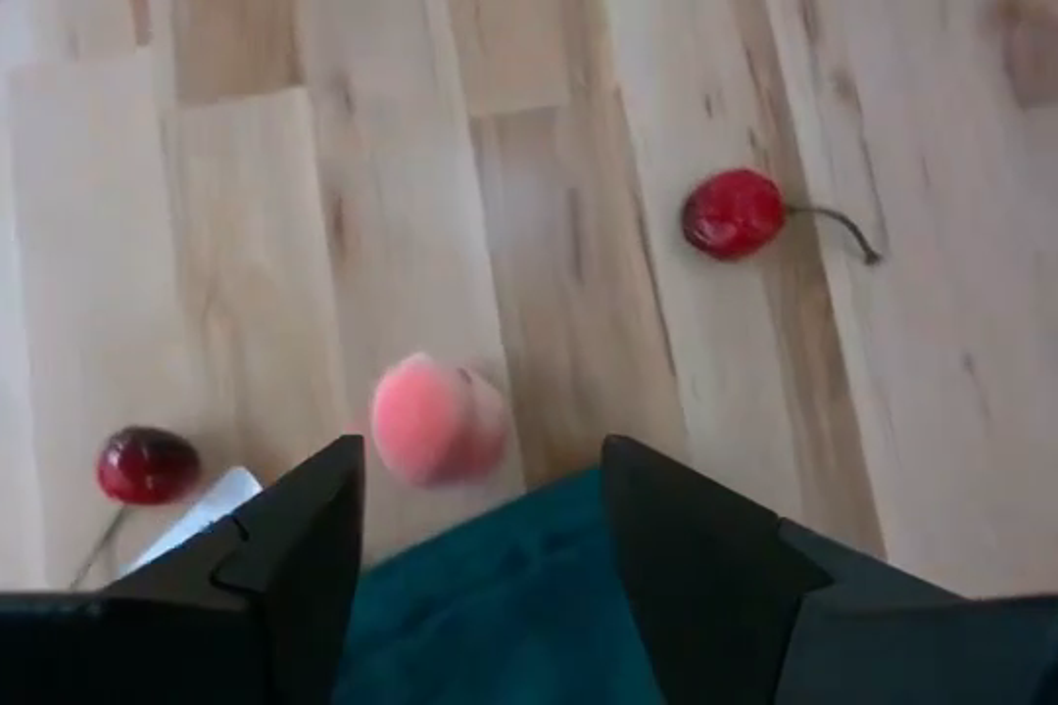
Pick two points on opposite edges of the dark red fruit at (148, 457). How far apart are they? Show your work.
Real size ~ 1.9 cm
Edges: (148, 427), (148, 504)
Size in pixels = 504 - 427 = 77 px
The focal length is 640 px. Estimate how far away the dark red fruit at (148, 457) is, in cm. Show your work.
Distance = focal length * real size / size in pixels = 640 * 1.9 / 77 = 15.8 cm
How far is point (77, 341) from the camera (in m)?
0.181
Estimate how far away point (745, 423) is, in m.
0.167
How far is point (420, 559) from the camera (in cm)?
16.2
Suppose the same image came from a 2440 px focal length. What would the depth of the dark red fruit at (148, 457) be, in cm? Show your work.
Distance = focal length * real size / size in pixels = 2440 * 1.9 / 77 = 60.2 cm
